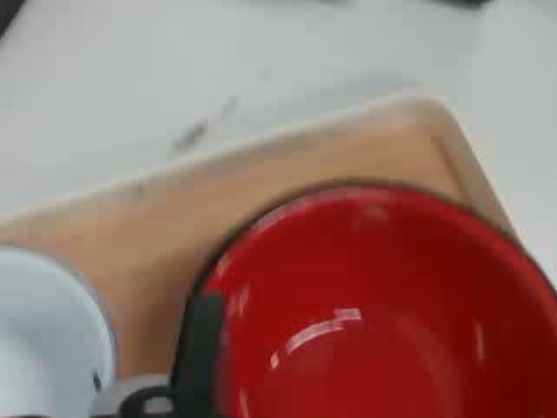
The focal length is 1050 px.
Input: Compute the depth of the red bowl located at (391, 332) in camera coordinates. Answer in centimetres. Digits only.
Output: 44.8
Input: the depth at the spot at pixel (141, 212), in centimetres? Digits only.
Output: 47.0
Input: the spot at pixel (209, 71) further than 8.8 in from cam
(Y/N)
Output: Y
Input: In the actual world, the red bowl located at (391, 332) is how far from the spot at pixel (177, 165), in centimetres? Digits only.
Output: 12.4
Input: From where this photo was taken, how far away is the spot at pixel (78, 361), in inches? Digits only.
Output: 16.5
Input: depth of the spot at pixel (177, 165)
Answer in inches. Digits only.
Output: 19.0
